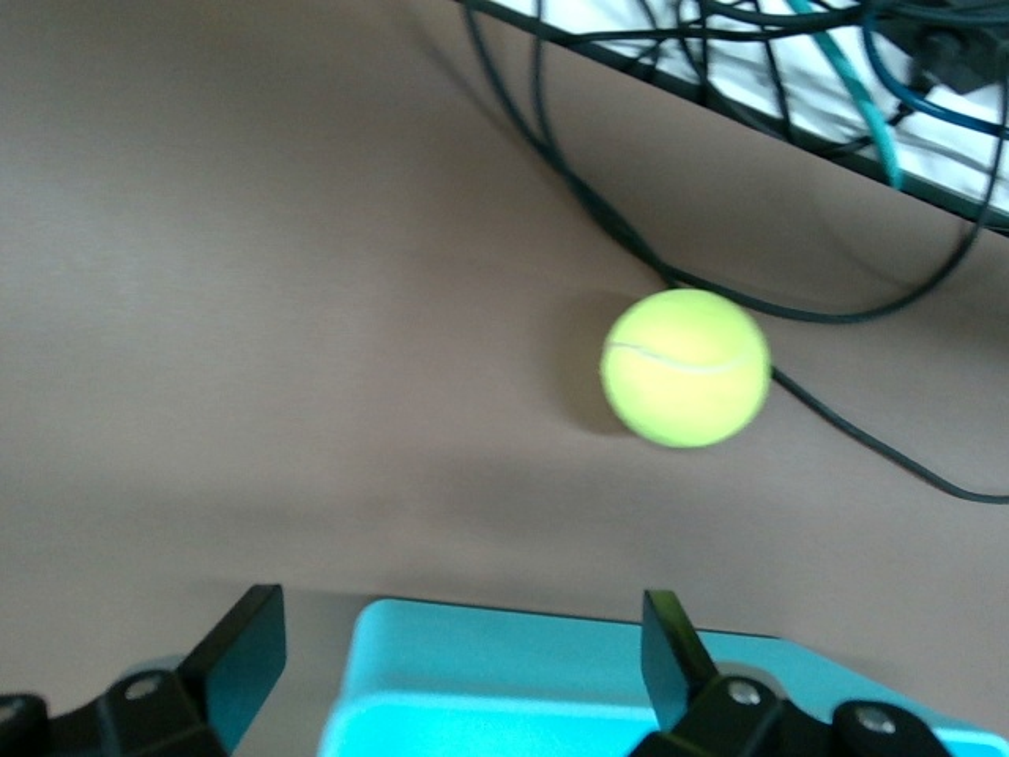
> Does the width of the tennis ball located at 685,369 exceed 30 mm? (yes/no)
yes
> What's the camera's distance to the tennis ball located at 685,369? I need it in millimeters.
233 mm
